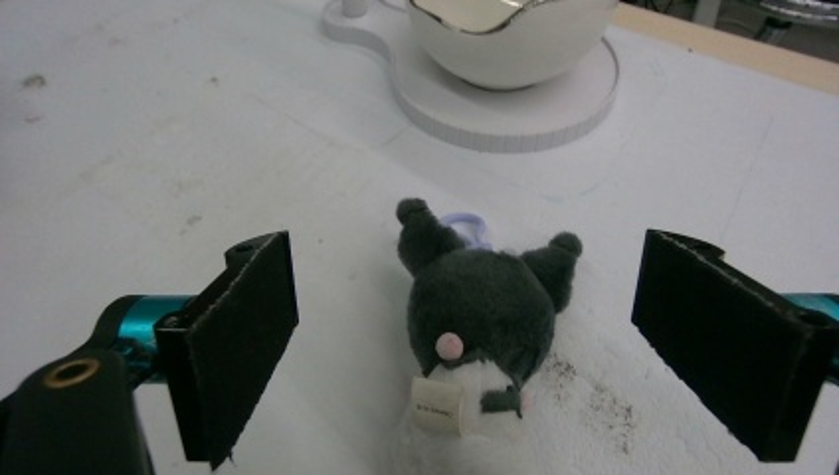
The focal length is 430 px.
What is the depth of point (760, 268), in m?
0.225
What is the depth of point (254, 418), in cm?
19.0
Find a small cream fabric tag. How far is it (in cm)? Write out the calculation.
Location: (436, 394)
Opposite edges: (412, 406), (462, 406)
Span in the image = 462 - 412 = 50 px
True span ~ 1.6 cm
Distance = focal length * true span / span in the image = 430 * 1.6 / 50 = 13.8 cm
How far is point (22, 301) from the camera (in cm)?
23.4
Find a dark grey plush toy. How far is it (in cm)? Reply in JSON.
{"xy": [491, 295], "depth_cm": 16.6}
